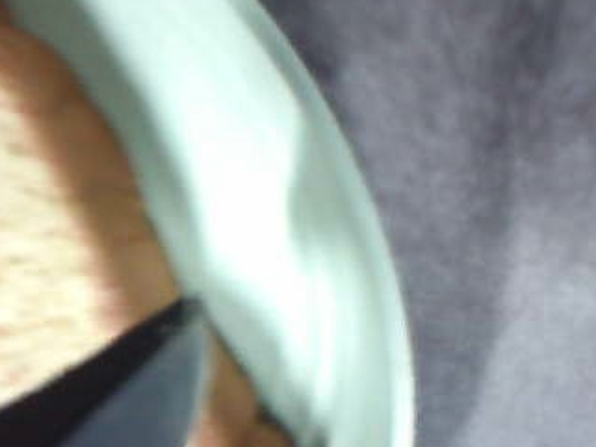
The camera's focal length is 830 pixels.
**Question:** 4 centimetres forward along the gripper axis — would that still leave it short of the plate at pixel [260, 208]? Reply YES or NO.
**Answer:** NO

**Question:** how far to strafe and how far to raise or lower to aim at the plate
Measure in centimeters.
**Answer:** left: 3, up: 1

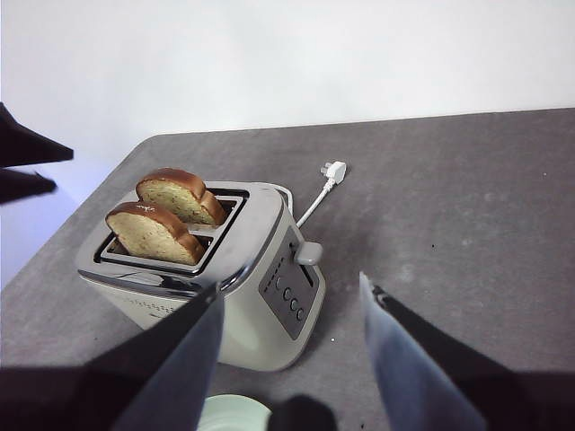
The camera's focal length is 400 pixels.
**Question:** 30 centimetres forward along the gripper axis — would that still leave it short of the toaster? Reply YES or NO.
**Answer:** NO

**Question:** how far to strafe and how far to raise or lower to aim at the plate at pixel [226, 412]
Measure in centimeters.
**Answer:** left: 8, down: 31

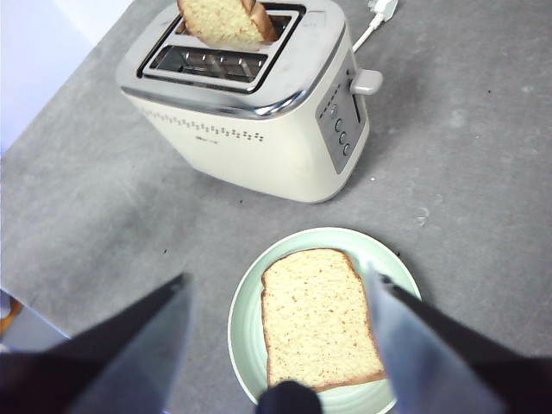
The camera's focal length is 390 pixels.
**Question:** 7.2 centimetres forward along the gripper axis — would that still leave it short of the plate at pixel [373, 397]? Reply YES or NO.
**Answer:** YES

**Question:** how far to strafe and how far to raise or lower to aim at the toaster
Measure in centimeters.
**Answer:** left: 1, up: 2

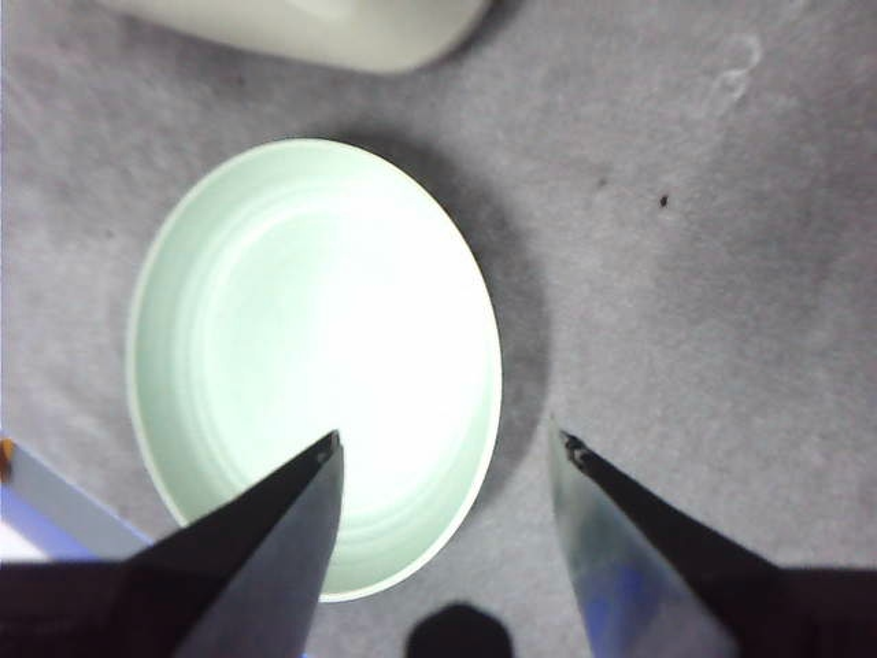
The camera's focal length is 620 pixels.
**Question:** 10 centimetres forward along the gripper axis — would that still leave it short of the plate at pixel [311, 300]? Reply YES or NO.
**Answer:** YES

